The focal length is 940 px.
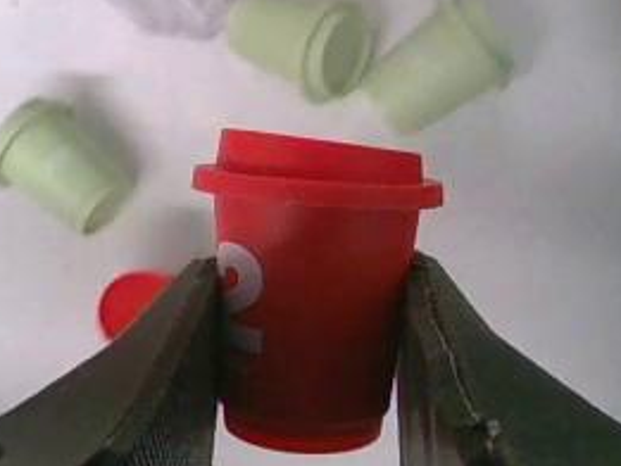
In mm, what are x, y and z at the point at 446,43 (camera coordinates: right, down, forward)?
(42, -58, 286)

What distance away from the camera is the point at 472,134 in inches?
12.06

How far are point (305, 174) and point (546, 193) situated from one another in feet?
0.61

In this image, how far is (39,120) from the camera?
1.012ft

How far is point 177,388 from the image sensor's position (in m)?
0.09

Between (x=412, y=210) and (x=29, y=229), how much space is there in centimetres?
23.5

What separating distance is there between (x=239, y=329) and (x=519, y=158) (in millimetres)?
190

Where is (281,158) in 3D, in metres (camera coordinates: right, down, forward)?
(-0.004, -0.010, 0.126)

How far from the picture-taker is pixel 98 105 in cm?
34.0

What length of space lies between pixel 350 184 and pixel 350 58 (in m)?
0.19

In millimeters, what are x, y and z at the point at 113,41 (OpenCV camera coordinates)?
(-74, -72, 346)

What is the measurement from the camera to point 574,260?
289 millimetres

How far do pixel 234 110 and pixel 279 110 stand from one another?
16 mm

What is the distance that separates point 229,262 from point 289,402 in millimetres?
21

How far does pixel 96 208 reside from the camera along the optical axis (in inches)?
12.10

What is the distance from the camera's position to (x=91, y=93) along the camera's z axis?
1.122 ft

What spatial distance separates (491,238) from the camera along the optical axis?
0.30m

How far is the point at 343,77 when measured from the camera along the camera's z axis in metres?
0.31
